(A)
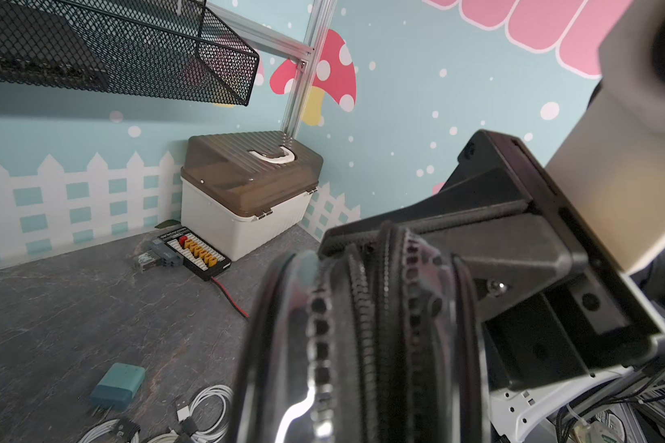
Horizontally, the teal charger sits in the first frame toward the left.
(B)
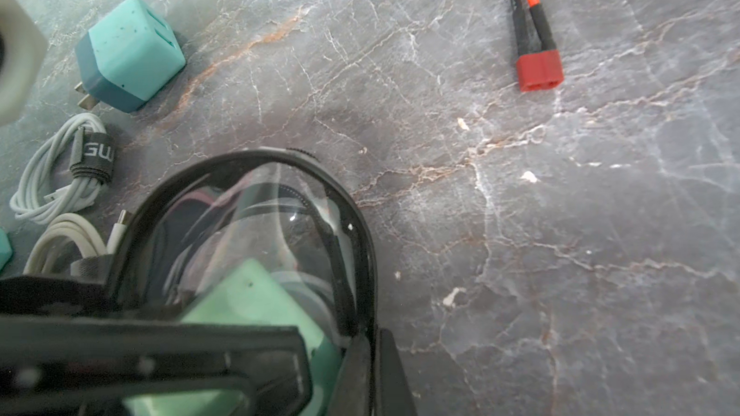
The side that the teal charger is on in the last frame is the left.
